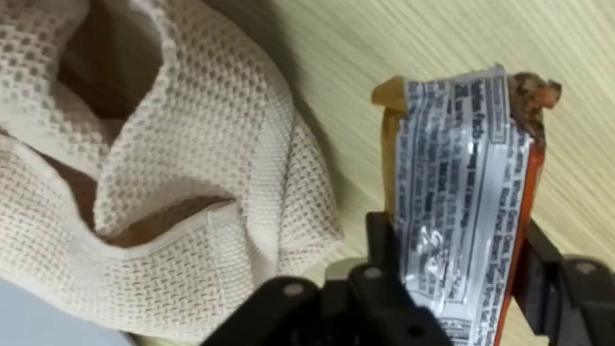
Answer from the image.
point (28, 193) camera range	27.2 centimetres
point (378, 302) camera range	11.1 centimetres
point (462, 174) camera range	13.5 centimetres
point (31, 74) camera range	21.1 centimetres
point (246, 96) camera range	23.8 centimetres
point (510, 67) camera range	26.2 centimetres
